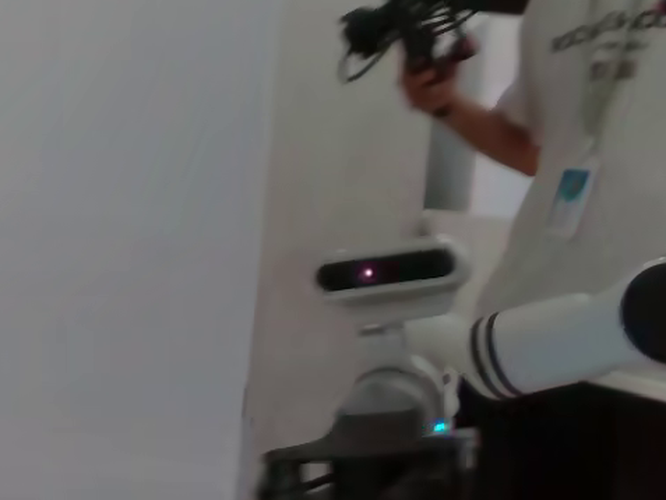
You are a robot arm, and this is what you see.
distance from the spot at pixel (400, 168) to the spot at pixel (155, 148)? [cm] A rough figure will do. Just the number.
90
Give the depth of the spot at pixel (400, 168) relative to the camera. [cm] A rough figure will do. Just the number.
163
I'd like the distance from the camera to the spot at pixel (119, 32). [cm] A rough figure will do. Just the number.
77
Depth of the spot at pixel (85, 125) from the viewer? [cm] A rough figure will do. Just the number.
77
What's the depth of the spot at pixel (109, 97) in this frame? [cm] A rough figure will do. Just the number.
77
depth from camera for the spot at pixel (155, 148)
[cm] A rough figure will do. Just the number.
78
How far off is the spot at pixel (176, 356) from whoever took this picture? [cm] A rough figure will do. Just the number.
80
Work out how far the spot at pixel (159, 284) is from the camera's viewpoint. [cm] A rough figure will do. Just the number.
79
